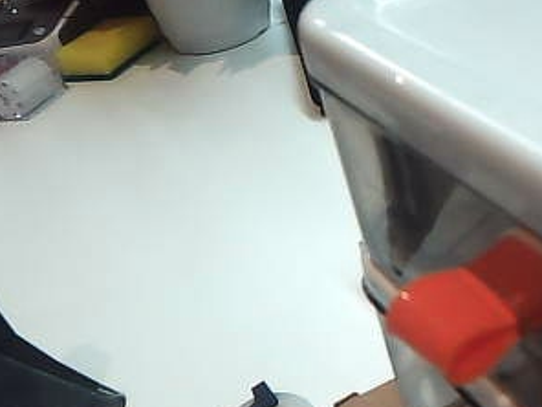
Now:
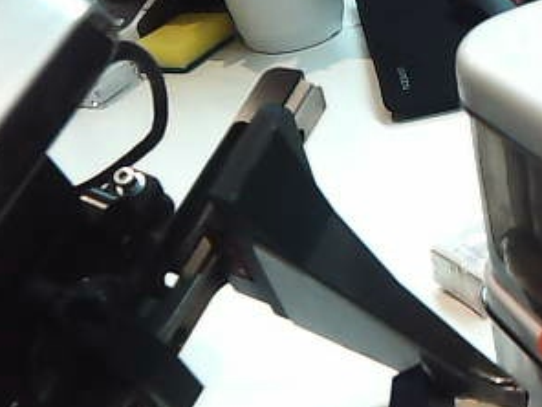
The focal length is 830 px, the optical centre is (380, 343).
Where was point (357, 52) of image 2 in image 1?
[285, 48]
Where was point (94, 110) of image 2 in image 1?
[18, 123]
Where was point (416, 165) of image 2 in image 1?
hidden
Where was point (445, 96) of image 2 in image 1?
hidden
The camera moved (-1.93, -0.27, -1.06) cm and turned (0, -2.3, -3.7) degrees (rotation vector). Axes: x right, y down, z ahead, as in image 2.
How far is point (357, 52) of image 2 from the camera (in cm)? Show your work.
Match in image 1: (285, 48)
Lens distortion: small
Corrected for the turn = (285, 48) rotated by (0, 2.3, 3.7) degrees = (338, 45)
Parallax in x = 338 - 357 = -19 px
Pixels from centre = 338 - 380 = -42 px
Depth = (focal length · move right - pixels from centre · move ahead) / parallax = (830 · (-1.93) - (-42) · (-1.06)) / (-19) = (-1601.9 - 44.52) / (-19) = -1646.42 / (-19) = 86.7 cm
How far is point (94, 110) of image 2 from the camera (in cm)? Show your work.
Match in image 1: (18, 123)
Lens distortion: small
Corrected for the turn = (18, 123) rotated by (0, 2.3, 3.7) degrees = (72, 105)
Parallax in x = 72 - 94 = -22 px
Pixels from centre = 72 - 380 = -308 px
Depth = (focal length · move right - pixels from centre · move ahead) / parallax = (830 · (-1.93) - (-308) · (-1.06)) / (-22) = (-1601.9 - 326.48) / (-22) = -1928.38 / (-22) = 87.7 cm
